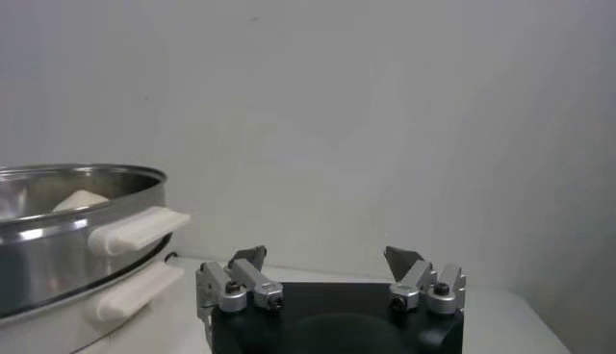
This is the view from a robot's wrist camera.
Is the camera more than 40 centimeters away from the spot at (119,72)? Answer yes or no.

Yes.

Compute the depth of the steamer at (58,240) in camera coordinates. [centimetres]

24.7

Tell me how far into the scene the spot at (16,203) sits, measured from the camera. [centimetres]

43.6

What's the depth of the spot at (94,103) in this frame in centimetres?

63.8

How far into the scene is the spot at (218,237), counting from the camera in centimetres?

63.8

